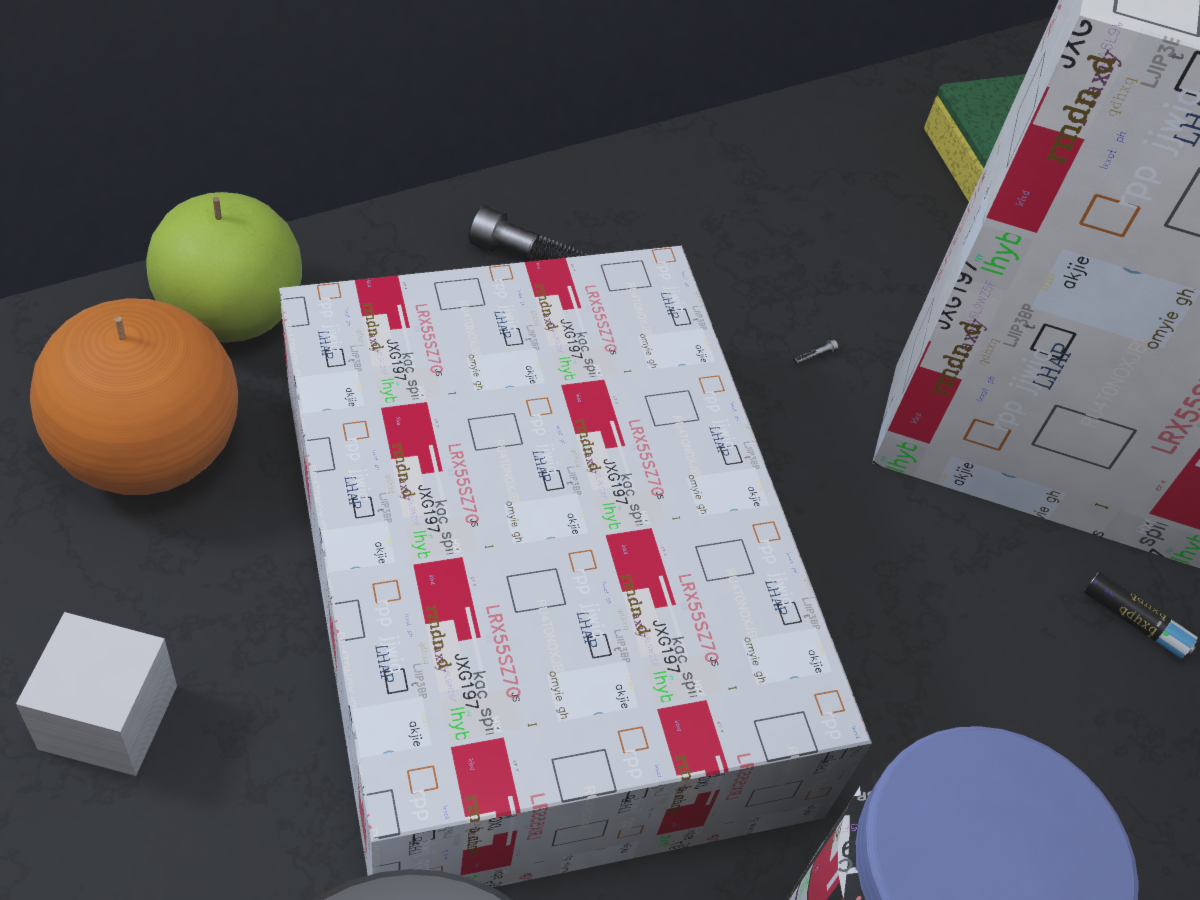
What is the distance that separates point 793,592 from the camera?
48.2cm

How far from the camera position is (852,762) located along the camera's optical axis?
464 millimetres

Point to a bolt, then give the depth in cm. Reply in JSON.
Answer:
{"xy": [513, 237], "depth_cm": 63.3}

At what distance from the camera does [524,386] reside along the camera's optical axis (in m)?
0.521

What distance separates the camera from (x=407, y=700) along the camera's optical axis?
44.3 cm

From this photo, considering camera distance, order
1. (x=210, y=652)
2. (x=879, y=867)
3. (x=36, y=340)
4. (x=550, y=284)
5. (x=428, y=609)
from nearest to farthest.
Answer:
(x=879, y=867)
(x=428, y=609)
(x=210, y=652)
(x=550, y=284)
(x=36, y=340)

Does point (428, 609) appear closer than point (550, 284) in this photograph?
Yes

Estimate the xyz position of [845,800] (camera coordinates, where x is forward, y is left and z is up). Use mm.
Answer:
(510, -87, -124)

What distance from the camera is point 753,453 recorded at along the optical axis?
0.515m

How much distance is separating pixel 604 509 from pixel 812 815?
12.9 cm

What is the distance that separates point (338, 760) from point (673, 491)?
0.149 metres

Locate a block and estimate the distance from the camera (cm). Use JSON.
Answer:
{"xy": [98, 693], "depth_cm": 46.4}

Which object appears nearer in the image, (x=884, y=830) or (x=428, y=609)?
(x=884, y=830)

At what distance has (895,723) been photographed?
0.530 meters

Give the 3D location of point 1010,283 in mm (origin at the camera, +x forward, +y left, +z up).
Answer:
(503, -143, 58)

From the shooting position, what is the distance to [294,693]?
0.509 m

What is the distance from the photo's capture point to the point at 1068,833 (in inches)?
15.39

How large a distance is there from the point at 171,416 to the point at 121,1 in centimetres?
40.8

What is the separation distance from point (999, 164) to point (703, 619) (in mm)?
187
